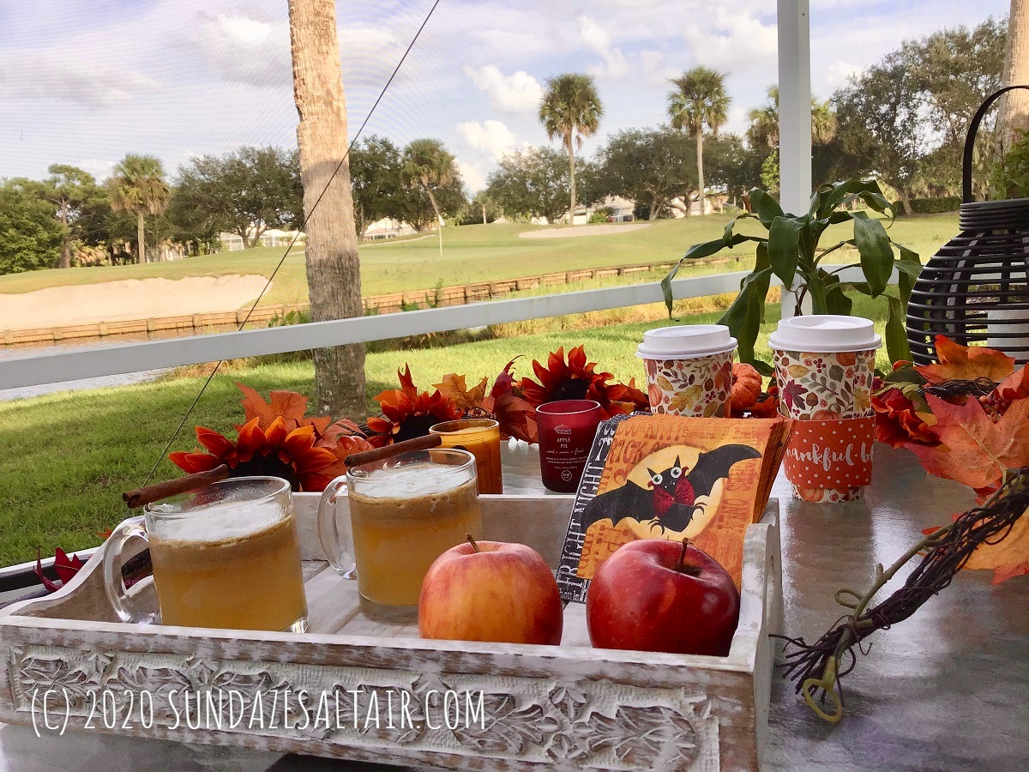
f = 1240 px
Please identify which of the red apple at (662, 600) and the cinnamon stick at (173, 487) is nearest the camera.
the red apple
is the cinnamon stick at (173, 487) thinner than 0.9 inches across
yes
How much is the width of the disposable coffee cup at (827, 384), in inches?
~3 inches
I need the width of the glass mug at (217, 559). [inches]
~5 inches
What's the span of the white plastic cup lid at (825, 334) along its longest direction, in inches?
~3 inches
